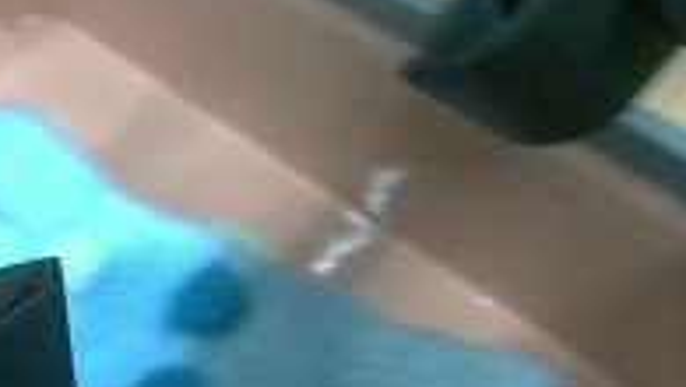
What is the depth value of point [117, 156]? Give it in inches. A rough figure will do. 9 inches
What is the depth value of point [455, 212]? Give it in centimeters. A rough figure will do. 18 centimeters
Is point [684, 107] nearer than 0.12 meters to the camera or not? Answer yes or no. no
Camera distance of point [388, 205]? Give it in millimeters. 200 millimeters
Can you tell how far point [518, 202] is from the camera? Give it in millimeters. 157 millimeters
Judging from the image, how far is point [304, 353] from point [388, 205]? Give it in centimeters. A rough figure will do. 8 centimeters
